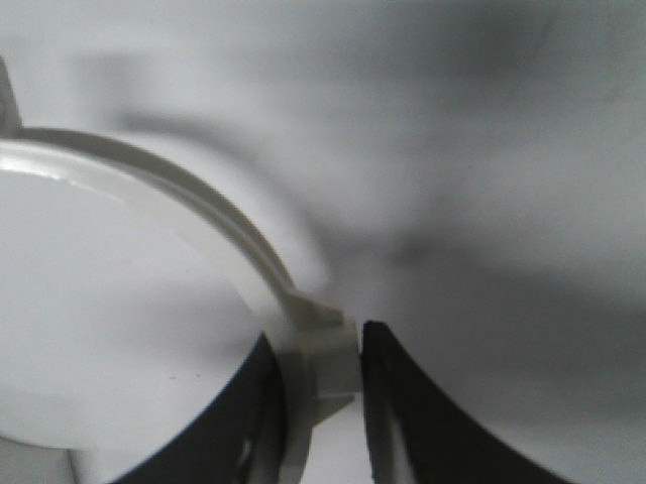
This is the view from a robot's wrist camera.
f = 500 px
Between the spot at column 107, row 141 and the spot at column 442, row 358, the one lying at greater depth is the spot at column 442, row 358.
Between the spot at column 477, row 345 and the spot at column 546, row 38, the one lying at greater depth is the spot at column 477, row 345.
Between the spot at column 23, row 320 and the spot at column 250, row 244, the one lying at greater depth is the spot at column 23, row 320.
The spot at column 442, row 358 lies at a distance from the spot at column 23, row 320 of about 0.130 m.
